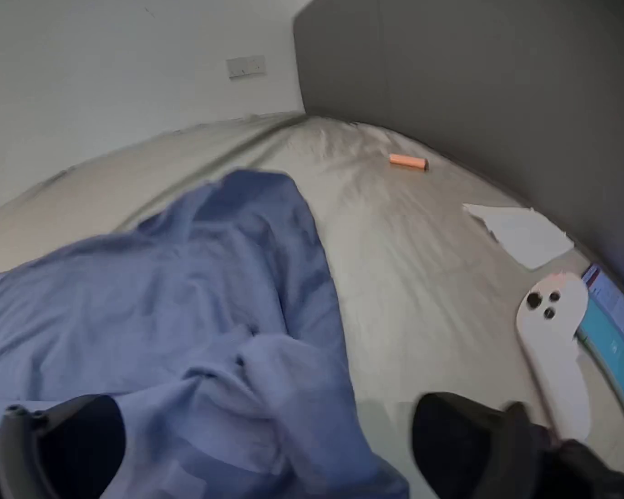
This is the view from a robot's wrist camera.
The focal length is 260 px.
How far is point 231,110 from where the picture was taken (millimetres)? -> 1095 mm
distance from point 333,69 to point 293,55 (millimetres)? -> 448 mm
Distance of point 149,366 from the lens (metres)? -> 0.172 m
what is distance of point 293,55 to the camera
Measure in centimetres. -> 103.4 cm
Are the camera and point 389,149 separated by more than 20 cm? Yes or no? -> yes
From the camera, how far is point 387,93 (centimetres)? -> 56.4 cm
